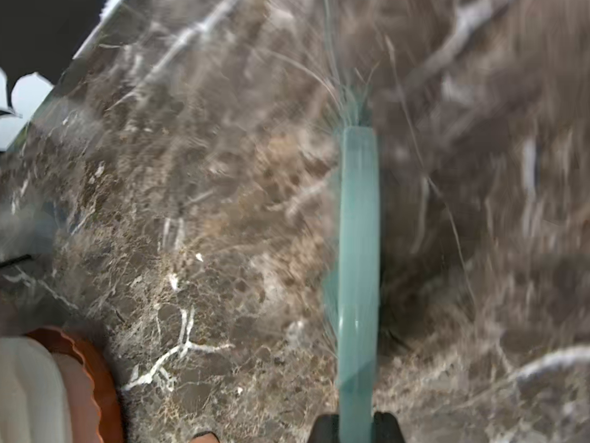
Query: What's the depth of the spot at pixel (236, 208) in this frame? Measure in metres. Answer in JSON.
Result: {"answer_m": 0.271}
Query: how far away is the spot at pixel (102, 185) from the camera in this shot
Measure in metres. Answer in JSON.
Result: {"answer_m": 0.383}
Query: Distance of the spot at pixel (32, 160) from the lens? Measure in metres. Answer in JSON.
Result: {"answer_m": 0.484}
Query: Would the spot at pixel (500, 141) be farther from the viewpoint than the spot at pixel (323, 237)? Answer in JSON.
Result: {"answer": false}
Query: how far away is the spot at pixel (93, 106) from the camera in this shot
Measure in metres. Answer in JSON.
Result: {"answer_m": 0.425}
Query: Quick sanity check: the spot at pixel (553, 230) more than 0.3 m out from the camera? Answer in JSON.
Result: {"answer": false}
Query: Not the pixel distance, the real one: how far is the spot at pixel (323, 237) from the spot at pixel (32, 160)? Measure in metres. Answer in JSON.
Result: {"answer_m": 0.427}
